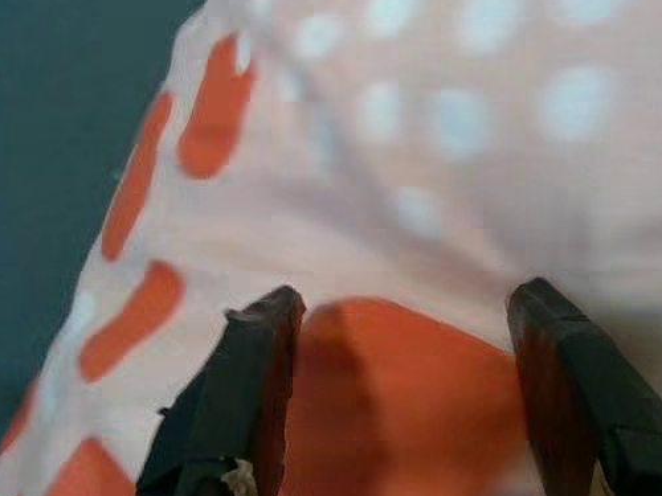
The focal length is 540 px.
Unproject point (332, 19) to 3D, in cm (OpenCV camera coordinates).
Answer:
(0.1, -5.5, 12.8)

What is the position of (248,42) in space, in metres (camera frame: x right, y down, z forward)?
(-0.023, -0.059, 0.154)

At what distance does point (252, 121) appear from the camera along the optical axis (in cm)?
14.6

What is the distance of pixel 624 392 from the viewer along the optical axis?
2.79 inches

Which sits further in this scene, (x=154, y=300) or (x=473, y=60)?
(x=154, y=300)

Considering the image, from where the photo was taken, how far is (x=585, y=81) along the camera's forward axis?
0.086m

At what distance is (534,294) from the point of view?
9.4cm

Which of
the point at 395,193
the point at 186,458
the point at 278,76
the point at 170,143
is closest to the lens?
the point at 186,458

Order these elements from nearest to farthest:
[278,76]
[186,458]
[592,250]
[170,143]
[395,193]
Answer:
[186,458]
[592,250]
[395,193]
[278,76]
[170,143]

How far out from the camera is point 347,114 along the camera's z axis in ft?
0.385

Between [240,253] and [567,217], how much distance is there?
8.1 centimetres

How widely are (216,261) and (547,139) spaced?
3.47 inches

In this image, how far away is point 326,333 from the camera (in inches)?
4.68

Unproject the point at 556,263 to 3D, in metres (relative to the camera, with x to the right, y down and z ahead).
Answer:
(0.041, 0.003, 0.094)

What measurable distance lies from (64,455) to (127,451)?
0.090ft

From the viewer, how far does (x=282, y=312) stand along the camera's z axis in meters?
0.097

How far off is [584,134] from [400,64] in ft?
0.136

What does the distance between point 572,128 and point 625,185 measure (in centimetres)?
1.3

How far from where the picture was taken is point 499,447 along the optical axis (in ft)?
0.318

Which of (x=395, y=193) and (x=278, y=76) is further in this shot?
(x=278, y=76)

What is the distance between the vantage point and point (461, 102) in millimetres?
101

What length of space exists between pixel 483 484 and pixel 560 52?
77mm

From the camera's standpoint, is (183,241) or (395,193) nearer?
(395,193)
